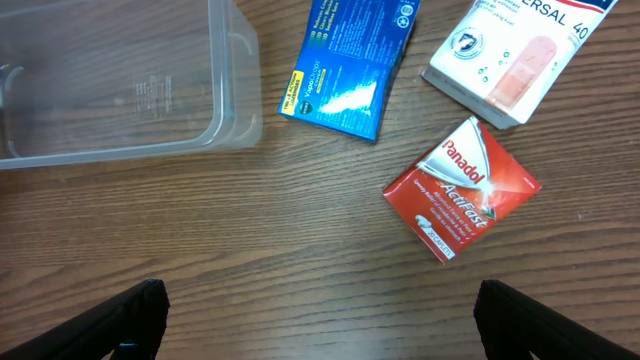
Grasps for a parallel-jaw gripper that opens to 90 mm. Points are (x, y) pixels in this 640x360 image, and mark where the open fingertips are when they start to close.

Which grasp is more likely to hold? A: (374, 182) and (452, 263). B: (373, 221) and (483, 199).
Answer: A

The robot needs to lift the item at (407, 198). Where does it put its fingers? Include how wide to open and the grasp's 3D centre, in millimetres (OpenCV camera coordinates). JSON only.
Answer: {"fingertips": [[424, 138], [496, 226]], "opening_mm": 88, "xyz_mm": [113, 3, 255]}

